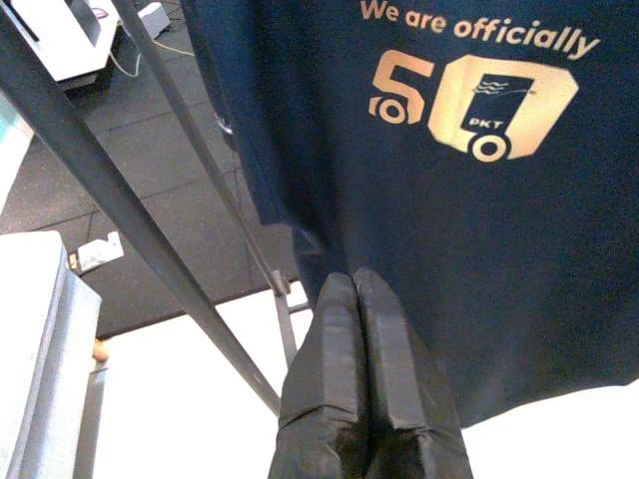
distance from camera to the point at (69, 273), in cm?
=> 76.4cm
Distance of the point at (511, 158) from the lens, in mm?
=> 263mm
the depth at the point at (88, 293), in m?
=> 0.831m
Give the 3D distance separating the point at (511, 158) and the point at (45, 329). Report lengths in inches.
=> 26.5in
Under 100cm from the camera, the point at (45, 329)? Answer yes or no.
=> Yes
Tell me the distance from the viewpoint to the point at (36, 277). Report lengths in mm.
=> 653mm
